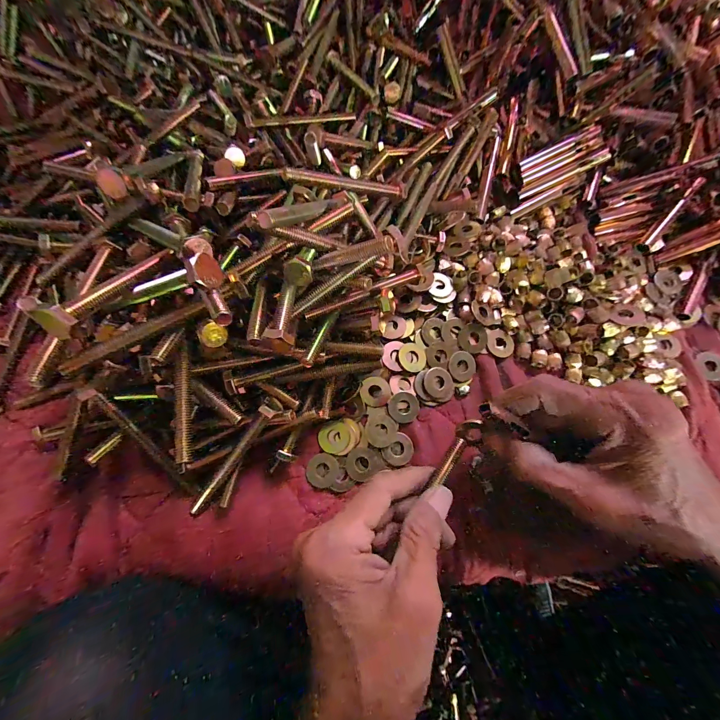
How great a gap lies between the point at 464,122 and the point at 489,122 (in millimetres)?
25

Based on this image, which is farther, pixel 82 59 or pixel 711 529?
pixel 82 59

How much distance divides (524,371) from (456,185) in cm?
18.6

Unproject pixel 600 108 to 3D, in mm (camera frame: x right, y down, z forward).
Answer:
(221, -231, 298)

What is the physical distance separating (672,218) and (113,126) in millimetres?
511

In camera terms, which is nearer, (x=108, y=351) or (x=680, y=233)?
(x=108, y=351)

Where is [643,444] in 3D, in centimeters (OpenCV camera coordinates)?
(13.6, 4.0, 15.6)

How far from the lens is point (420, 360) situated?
265 mm

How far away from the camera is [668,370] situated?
0.256m

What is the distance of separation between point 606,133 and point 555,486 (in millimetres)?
331

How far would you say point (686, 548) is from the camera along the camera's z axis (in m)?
0.162

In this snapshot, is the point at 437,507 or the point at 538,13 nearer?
the point at 437,507

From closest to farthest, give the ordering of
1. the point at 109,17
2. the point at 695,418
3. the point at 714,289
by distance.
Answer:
the point at 695,418 → the point at 714,289 → the point at 109,17

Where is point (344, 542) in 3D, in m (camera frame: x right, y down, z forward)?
(-0.008, 0.090, 0.160)

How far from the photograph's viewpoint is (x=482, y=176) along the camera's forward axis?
31.2 centimetres

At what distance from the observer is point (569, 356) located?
0.273 m

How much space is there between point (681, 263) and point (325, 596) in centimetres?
40.8

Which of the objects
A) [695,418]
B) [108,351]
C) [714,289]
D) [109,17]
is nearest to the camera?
[108,351]

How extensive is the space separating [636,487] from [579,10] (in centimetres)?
37.1

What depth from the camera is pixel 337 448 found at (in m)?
0.251

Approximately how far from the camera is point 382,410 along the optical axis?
10.12 inches

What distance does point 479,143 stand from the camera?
0.982ft

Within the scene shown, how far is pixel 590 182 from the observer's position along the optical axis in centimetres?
31.4
